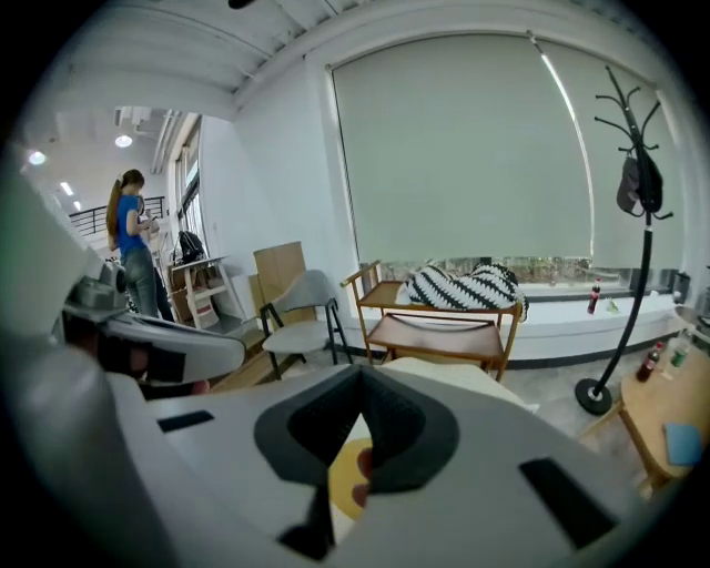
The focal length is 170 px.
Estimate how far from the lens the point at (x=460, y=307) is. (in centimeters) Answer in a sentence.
Measured from the camera, the point at (x=460, y=307) is 50.1 cm away.
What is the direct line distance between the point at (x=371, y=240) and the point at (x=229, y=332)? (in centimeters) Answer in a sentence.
The straight-line distance between the point at (x=371, y=240) and the point at (x=229, y=332) is 166.5 cm.
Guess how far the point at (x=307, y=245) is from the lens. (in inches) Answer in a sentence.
The camera sees the point at (x=307, y=245) at a depth of 48.4 in.
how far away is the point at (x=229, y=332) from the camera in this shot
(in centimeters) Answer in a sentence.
In camera coordinates, the point at (x=229, y=332) has a depth of 144.4 cm.
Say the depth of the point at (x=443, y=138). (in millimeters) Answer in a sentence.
From the viewpoint of this photo, the point at (x=443, y=138) is 791 mm away.
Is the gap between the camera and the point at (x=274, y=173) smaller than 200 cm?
yes
